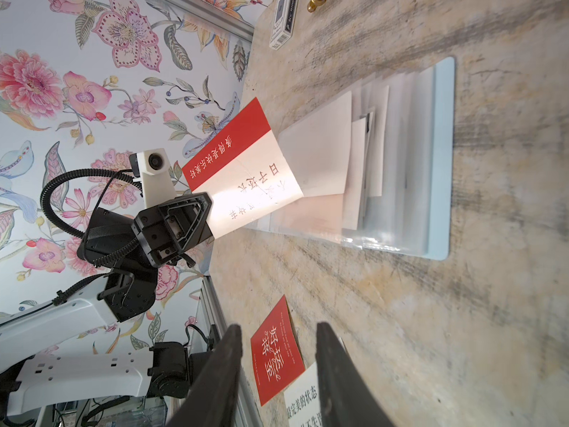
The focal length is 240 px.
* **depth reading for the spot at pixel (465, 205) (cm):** 17
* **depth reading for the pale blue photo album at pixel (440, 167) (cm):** 18
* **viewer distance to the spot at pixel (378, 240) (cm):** 20
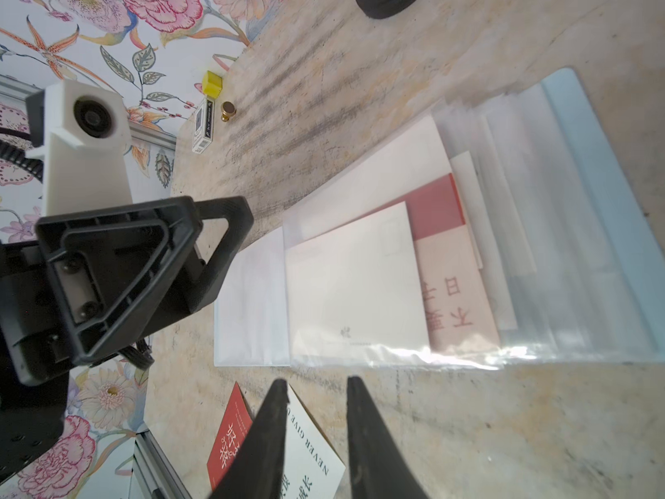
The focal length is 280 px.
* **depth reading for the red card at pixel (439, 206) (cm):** 17
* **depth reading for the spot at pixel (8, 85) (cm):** 55
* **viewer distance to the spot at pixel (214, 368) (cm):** 43
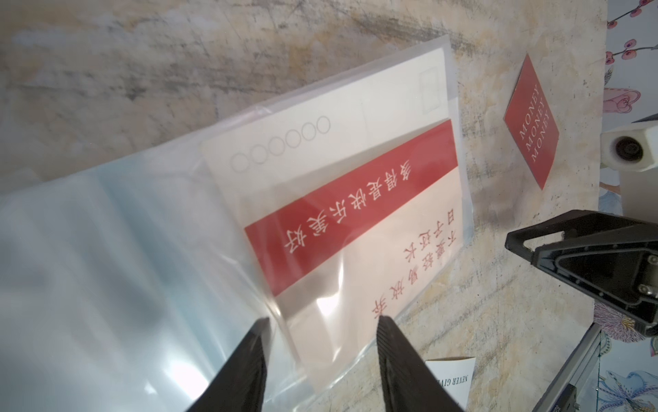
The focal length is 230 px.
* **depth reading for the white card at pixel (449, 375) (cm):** 23
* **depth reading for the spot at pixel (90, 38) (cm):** 9
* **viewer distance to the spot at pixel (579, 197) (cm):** 40
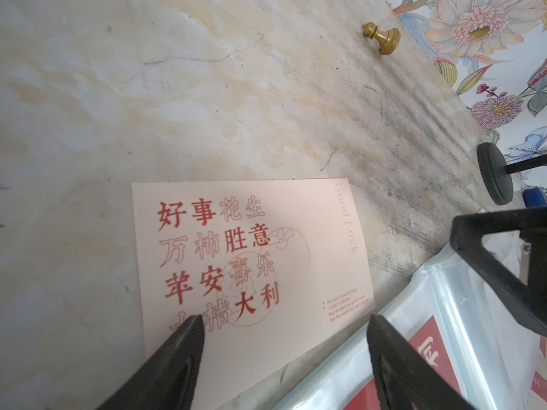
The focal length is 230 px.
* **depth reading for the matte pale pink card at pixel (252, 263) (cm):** 12
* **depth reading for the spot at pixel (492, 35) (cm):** 31
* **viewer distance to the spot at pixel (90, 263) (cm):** 9
